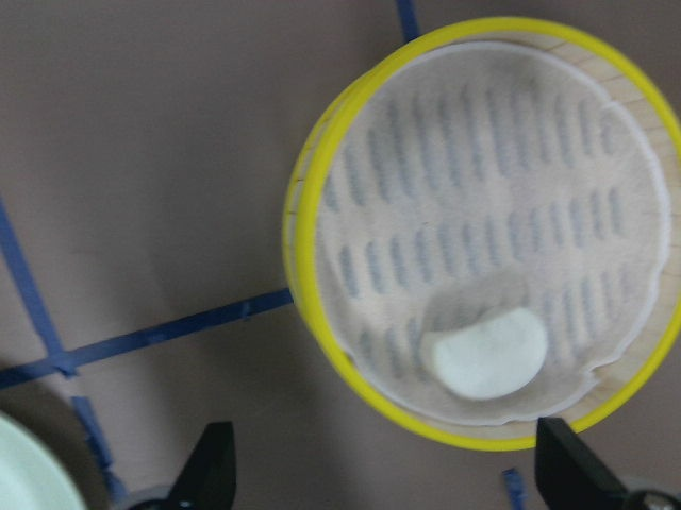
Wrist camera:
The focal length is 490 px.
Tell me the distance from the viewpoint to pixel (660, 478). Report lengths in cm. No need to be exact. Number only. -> 36
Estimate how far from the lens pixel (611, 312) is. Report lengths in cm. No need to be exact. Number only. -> 30
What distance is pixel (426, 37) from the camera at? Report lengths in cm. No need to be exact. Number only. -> 22
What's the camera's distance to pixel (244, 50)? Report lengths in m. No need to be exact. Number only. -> 0.27
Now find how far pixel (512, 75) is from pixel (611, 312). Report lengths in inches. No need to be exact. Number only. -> 6
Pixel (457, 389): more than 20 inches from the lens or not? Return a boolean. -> false
